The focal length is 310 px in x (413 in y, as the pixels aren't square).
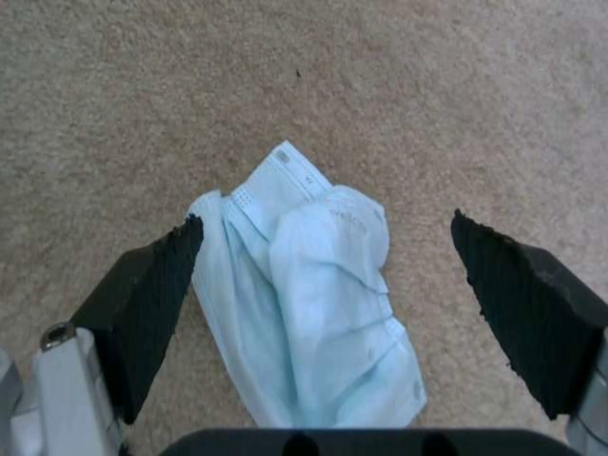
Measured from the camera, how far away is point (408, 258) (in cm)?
17.9

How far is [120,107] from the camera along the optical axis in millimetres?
155

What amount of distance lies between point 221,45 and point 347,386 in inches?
6.25

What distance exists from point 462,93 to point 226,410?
0.753ft

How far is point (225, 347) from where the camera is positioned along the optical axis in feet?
0.42

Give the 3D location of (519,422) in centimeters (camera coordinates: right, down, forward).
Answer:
(11.9, 8.2, 17.0)

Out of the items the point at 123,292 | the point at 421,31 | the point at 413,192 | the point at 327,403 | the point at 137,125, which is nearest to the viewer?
the point at 123,292

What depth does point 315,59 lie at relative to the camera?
0.666ft

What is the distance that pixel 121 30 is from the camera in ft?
0.55

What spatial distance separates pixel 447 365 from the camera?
0.17m

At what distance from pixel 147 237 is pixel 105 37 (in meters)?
0.09

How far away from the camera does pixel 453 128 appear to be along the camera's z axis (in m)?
0.22

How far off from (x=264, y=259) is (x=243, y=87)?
86 millimetres

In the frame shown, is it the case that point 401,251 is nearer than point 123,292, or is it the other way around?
point 123,292

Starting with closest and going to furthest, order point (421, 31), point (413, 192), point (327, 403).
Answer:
point (327, 403) < point (413, 192) < point (421, 31)

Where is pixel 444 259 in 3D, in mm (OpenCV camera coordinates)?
(84, 15, 187)

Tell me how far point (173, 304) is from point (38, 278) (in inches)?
2.93

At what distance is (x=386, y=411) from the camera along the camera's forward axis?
13.4 centimetres

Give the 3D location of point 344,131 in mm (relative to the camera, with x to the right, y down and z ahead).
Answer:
(25, -45, 193)

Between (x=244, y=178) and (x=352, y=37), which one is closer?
(x=244, y=178)

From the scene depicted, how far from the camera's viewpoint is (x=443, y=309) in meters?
0.18

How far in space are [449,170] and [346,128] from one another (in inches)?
2.99

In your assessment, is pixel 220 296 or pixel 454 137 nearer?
pixel 220 296
